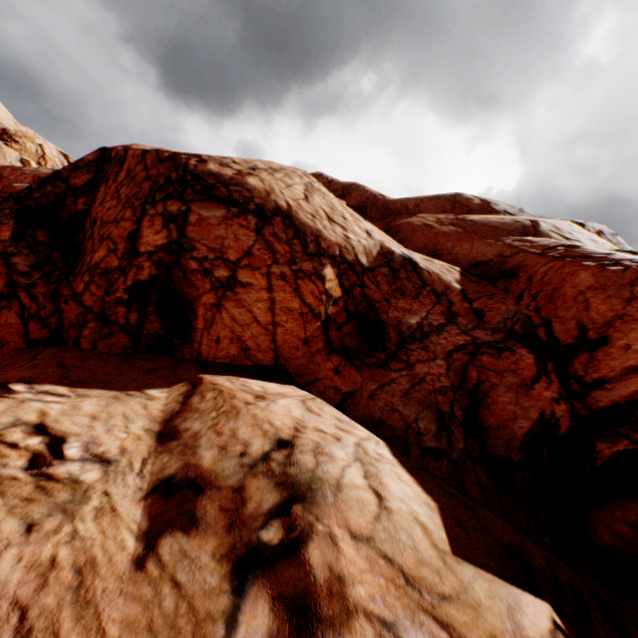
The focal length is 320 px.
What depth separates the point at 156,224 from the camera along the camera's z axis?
7.97m

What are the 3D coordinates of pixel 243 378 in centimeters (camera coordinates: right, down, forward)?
(-176, 139, 747)

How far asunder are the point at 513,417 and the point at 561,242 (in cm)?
712

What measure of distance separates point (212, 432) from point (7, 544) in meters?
2.45

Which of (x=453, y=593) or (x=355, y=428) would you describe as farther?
(x=355, y=428)

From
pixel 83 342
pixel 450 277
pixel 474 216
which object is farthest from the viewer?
pixel 474 216

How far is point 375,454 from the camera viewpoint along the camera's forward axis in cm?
536

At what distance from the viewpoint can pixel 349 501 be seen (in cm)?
421

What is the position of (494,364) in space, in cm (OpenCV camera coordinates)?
(515, 133, 934)

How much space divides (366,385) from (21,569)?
6.86 metres

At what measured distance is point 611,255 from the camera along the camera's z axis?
9664 millimetres

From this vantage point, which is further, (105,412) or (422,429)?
(422,429)

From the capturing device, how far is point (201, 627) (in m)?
3.01

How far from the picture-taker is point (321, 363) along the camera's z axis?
8.65m

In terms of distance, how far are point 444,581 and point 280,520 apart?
2.09 metres

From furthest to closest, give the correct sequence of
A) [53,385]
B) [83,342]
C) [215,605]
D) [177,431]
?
[83,342], [53,385], [177,431], [215,605]

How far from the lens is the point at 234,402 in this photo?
5828 mm

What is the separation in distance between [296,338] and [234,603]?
5.74m

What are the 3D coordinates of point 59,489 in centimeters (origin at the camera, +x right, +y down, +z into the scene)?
(-325, 214, 399)

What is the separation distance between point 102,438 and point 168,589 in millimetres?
2689

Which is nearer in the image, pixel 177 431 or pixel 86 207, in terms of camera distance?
pixel 177 431

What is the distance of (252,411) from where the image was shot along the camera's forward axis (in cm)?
556

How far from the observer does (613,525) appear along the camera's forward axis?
8.67m
